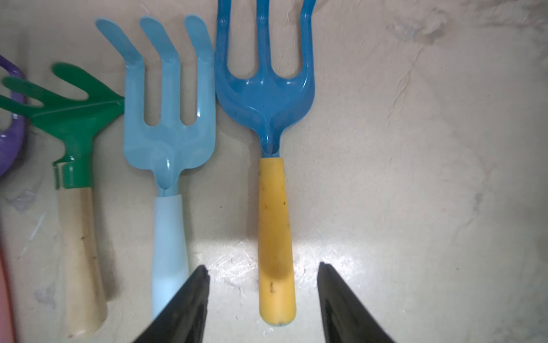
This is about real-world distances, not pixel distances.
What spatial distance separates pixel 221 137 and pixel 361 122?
0.336ft

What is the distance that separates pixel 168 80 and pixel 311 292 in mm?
177

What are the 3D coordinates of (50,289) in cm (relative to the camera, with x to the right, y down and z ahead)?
(-16.1, 8.6, 14.2)

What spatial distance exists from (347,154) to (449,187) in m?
0.080

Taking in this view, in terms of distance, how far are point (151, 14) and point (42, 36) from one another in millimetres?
80

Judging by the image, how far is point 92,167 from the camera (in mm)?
140

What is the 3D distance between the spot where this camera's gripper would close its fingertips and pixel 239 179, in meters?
0.065

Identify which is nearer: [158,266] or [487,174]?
[158,266]

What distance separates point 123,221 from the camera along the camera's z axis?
5.57 inches

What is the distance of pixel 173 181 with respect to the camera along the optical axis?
0.426 feet

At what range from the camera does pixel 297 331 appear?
14.3cm

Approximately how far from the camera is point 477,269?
5.67 inches

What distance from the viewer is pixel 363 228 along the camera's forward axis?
0.142 metres

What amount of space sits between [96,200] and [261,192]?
124 mm

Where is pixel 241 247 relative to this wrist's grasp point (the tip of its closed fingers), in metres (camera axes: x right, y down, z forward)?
(-0.019, 0.005, 0.046)

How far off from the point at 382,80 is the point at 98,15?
0.686ft

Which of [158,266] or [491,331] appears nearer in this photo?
[158,266]

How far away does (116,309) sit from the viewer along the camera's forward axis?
0.142m

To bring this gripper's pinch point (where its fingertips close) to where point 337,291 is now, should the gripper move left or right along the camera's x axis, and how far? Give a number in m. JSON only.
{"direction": "right", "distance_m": 0.028}

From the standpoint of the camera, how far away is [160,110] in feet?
0.455

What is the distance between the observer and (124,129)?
134 mm

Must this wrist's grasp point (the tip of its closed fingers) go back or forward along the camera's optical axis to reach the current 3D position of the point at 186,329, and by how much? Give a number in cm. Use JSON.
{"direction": "back", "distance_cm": 2.6}

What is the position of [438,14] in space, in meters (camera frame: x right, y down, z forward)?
(0.125, -0.103, 0.138)

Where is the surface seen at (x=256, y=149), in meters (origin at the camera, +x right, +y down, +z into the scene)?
(-0.007, -0.012, 0.141)
